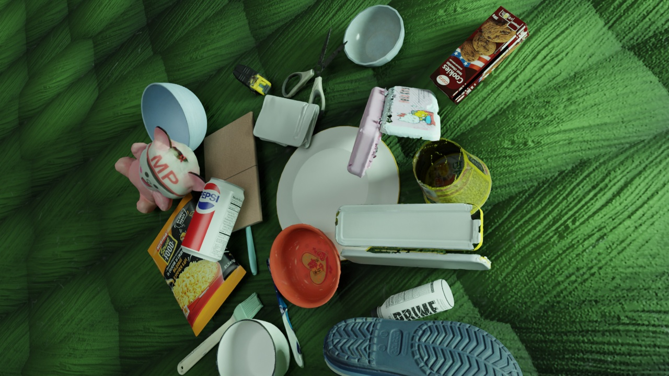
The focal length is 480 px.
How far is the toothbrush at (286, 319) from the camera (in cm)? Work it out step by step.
Opposite edges: (267, 259), (302, 368)
Physical span across the line of sight: about 18.6 cm
Apparent span = sqrt((302 - 267)^2 + (368 - 259)^2) = 114 px
Depth = focal length * physical span / apparent span = 480 * 18.6 / 114 = 78.3 cm
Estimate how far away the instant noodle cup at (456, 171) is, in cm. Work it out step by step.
Opposite edges: (414, 174), (490, 174)
Physical span across the line of sight: about 10.4 cm
Apparent span = 490 - 414 = 76 px
Depth = focal length * physical span / apparent span = 480 * 10.4 / 76 = 65.7 cm
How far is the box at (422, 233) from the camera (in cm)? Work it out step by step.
Opposite edges: (335, 237), (482, 237)
Physical span across the line of sight: about 20.6 cm
Apparent span = 482 - 335 = 147 px
Depth = focal length * physical span / apparent span = 480 * 20.6 / 147 = 67.3 cm
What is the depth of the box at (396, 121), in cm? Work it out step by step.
Opposite edges: (356, 136), (440, 136)
Physical span across the line of sight: about 12.0 cm
Apparent span = 440 - 356 = 84 px
Depth = focal length * physical span / apparent span = 480 * 12.0 / 84 = 68.6 cm
